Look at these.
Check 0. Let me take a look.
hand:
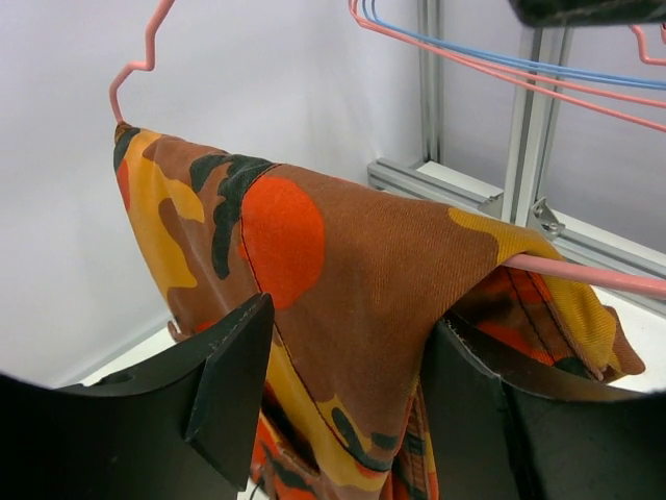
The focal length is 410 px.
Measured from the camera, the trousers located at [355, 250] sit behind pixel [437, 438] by twenty-nine millimetres.
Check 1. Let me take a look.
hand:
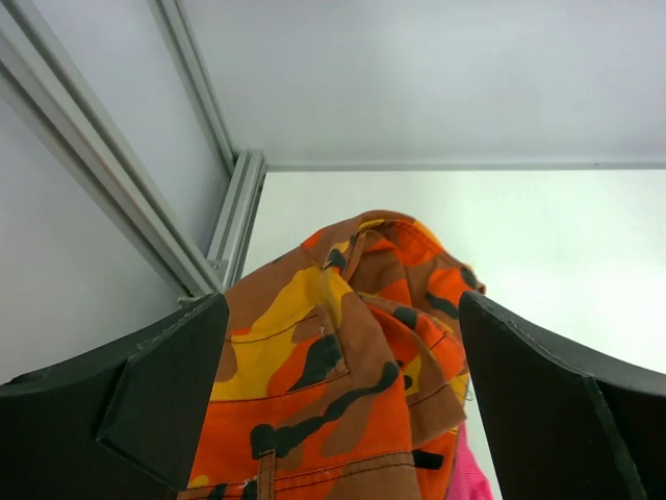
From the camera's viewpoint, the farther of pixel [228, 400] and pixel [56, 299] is pixel [56, 299].
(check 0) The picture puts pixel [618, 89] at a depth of five hundred twenty-one millimetres.
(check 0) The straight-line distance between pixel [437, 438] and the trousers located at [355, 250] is sixty-two millimetres.
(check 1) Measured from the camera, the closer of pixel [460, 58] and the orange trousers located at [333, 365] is the orange trousers located at [333, 365].
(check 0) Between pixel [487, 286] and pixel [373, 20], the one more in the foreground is pixel [487, 286].
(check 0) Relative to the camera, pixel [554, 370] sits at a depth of seventy-nine millimetres.
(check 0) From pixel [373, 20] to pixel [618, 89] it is three hundred thirty-five millimetres.
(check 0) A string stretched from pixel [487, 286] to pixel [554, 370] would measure fifty-four millimetres.
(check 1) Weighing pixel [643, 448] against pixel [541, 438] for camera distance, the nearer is pixel [643, 448].
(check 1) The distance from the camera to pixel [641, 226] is five hundred seventy-eight millimetres.
